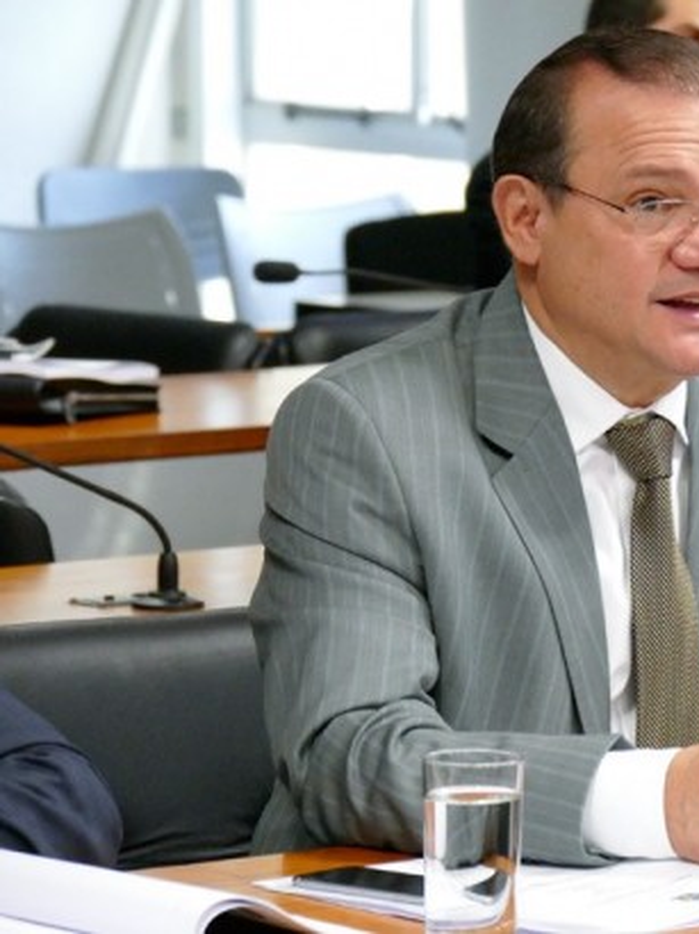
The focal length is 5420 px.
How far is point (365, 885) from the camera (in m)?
3.826
